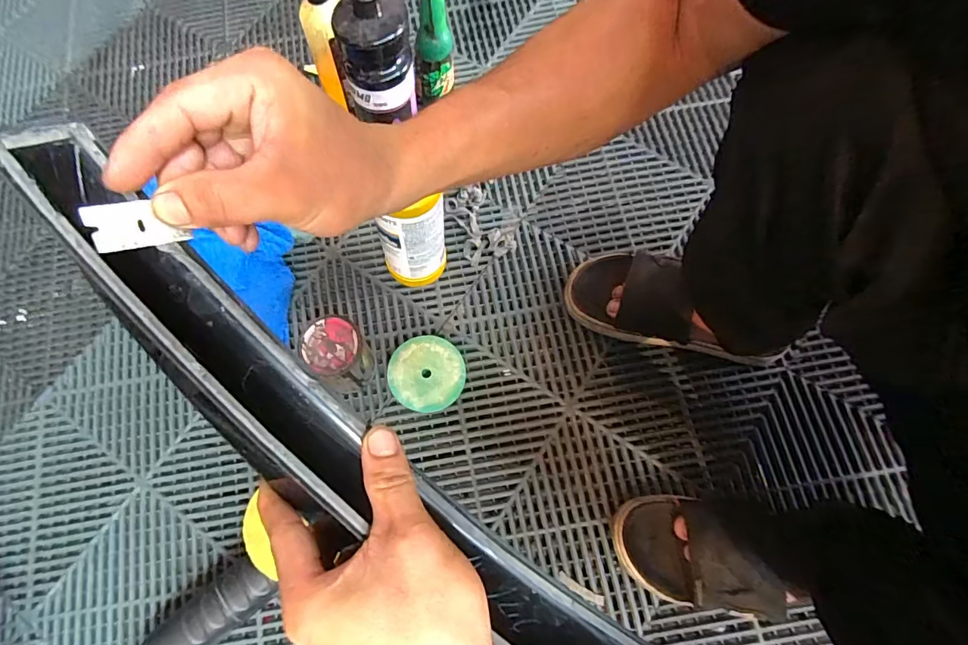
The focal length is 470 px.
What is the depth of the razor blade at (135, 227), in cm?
21.4
